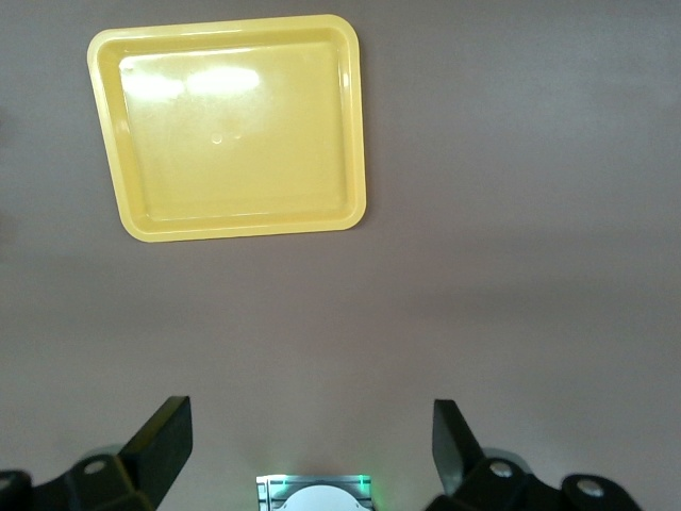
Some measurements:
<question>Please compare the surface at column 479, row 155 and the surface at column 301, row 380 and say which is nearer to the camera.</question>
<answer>surface at column 479, row 155</answer>
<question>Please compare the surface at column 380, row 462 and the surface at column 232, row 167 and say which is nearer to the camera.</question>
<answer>surface at column 232, row 167</answer>
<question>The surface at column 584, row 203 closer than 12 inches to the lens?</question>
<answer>No.</answer>
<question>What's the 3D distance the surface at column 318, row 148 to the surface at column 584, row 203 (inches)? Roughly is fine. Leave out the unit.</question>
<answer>15</answer>
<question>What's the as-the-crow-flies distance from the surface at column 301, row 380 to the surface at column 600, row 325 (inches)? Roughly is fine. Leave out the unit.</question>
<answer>19</answer>
